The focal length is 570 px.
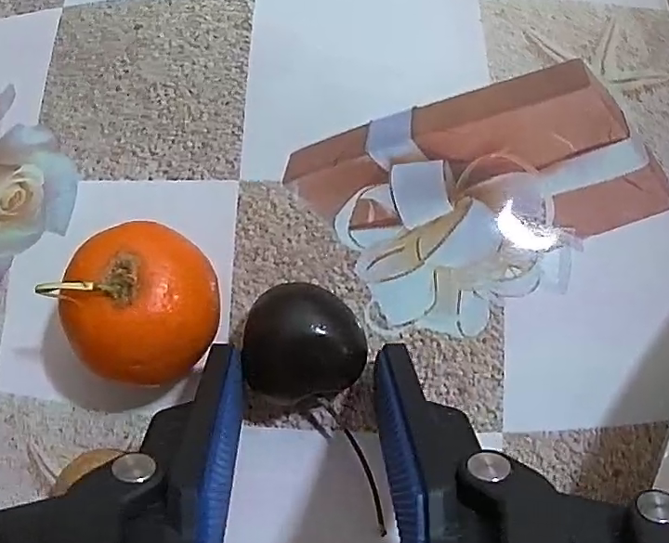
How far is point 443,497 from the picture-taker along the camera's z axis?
77 millimetres

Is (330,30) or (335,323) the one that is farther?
(330,30)

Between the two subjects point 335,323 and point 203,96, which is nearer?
point 335,323

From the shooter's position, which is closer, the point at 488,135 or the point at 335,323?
the point at 335,323

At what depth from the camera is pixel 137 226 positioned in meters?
0.12

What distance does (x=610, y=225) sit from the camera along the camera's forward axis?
0.438 feet

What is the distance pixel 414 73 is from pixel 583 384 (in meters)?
0.09

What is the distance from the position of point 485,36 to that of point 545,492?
0.12 meters

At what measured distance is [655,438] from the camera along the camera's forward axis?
12.2 cm

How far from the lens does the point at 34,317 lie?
0.14 m

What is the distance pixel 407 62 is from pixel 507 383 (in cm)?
8.6

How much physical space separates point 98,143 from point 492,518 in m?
0.13

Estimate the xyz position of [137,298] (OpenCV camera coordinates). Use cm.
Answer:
(-3.9, 0.6, 10.7)

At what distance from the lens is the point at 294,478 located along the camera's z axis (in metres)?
0.13

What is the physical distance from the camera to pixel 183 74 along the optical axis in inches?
5.80

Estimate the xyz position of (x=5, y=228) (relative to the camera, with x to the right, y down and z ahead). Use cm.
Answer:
(-9.3, -1.0, 14.3)

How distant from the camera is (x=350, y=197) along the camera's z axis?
0.453ft

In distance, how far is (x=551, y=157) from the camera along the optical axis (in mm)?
137

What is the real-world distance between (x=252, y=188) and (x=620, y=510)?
0.11 metres

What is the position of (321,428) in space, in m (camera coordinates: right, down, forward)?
(-0.003, 0.036, 0.128)

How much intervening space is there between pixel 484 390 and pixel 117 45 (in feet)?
0.46
